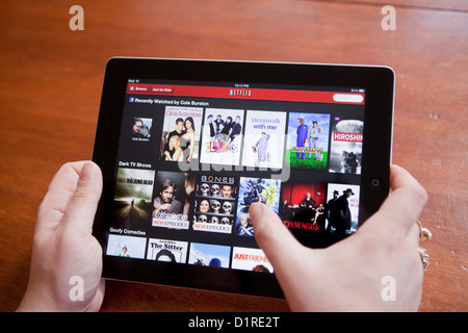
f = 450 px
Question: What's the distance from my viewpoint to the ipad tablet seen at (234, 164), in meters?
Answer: 0.366 m.

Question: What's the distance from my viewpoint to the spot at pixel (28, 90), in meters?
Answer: 0.479 m.

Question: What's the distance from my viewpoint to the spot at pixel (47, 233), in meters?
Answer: 0.353 m.

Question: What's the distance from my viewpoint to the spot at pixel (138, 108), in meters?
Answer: 0.383 m.

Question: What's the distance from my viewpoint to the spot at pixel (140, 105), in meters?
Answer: 0.383 m.

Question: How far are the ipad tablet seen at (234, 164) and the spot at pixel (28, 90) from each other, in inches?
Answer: 10.1 in.

